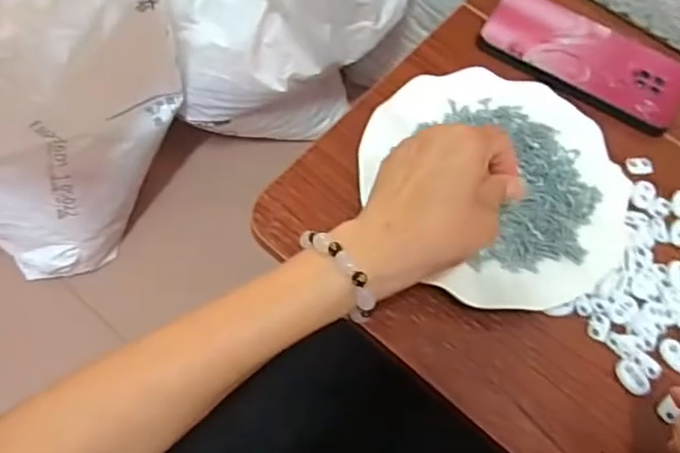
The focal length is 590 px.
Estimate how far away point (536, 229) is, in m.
0.41
